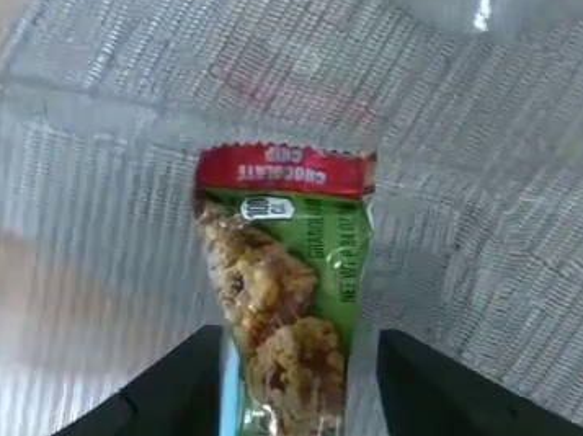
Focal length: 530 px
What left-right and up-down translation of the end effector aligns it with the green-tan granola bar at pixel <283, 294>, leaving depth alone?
Just 0.6 cm left and 1.9 cm up.
